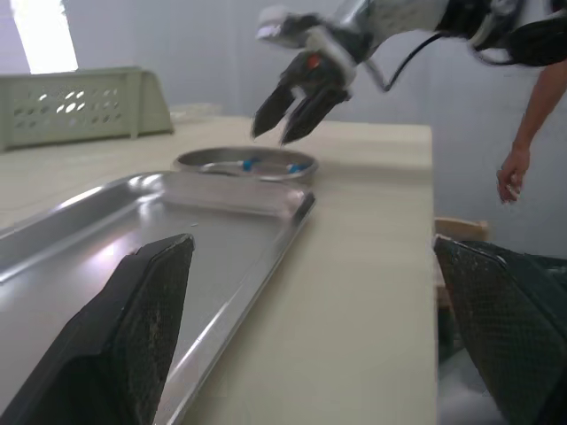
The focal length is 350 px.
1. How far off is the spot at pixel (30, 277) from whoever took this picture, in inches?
9.5 in
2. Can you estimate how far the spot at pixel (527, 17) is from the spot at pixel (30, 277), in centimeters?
47.6 cm
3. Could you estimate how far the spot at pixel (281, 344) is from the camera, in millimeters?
178 mm
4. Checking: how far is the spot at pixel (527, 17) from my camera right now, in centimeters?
32.8 cm
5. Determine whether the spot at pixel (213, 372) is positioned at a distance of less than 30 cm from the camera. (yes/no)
yes
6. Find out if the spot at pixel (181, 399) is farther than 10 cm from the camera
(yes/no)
yes
